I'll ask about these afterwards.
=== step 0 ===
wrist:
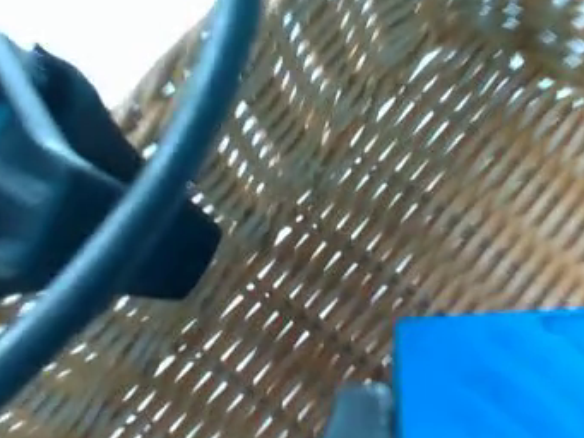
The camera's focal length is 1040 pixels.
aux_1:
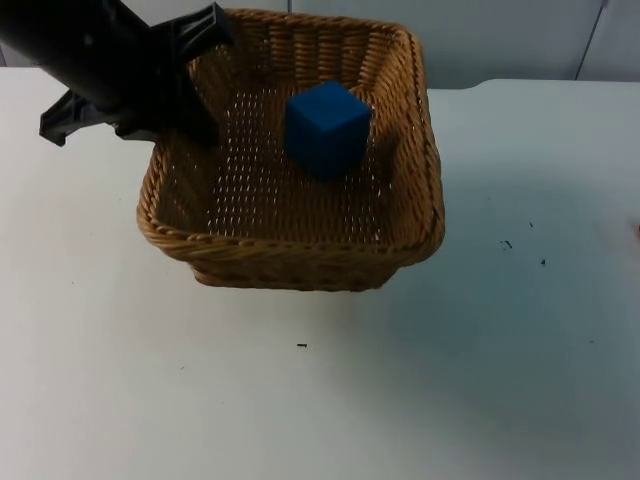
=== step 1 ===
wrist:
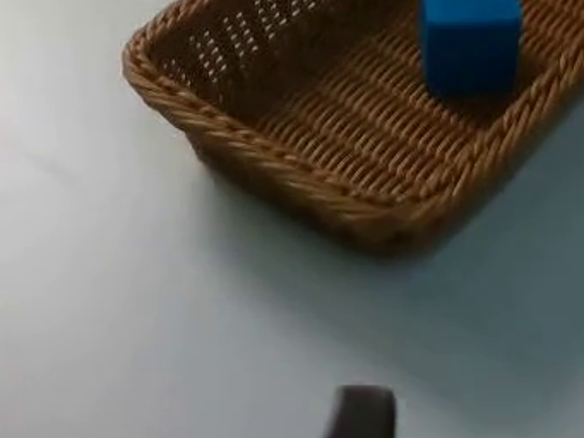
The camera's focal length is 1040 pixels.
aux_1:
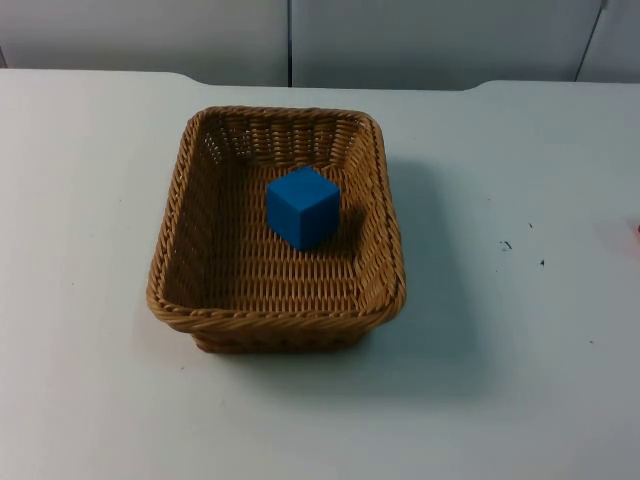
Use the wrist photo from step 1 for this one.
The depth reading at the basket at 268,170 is 47.3 centimetres.
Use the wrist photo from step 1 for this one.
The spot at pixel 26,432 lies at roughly 46.6 centimetres from the camera.
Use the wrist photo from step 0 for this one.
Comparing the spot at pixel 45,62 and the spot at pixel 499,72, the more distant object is the spot at pixel 499,72.
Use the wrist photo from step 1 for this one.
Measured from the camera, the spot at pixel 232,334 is 49.1 centimetres away.
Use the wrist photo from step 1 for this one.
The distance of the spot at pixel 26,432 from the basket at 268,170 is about 15.4 centimetres.
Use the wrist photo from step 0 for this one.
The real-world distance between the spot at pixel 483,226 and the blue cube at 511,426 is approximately 16.2 centimetres.
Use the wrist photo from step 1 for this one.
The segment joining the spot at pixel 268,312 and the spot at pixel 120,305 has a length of 7.1 centimetres.
